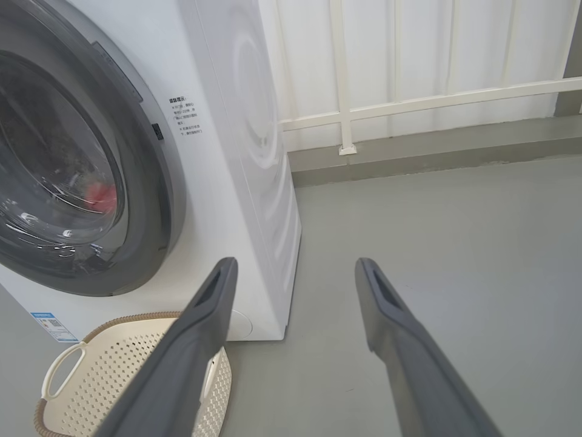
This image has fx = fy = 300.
[request] Give the depth of the surface at [271, 388] relative to the camera. Measure in centimetres.
[reply] 51.5 cm
[request] Measure how far the surface at [33, 258] and the surface at [301, 399] are from each other. Measure in centimetres.
[reply] 50.3 cm
[request] does the surface at [19, 240] exceed 100 cm in distance from the camera
Answer yes or no.
[reply] No
